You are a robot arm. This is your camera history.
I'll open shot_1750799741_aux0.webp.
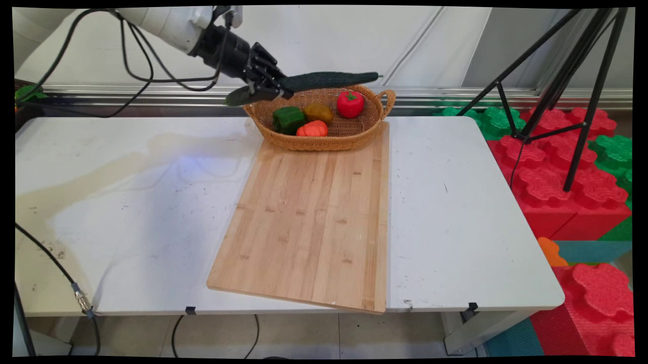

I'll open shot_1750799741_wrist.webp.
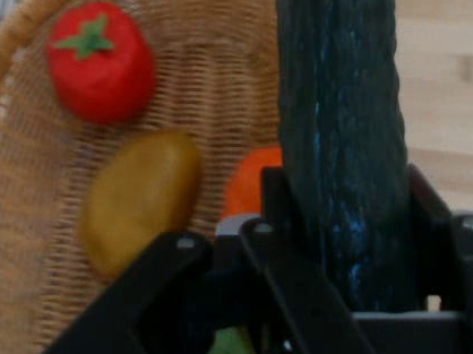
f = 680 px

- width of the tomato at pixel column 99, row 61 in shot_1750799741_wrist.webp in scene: 6 cm
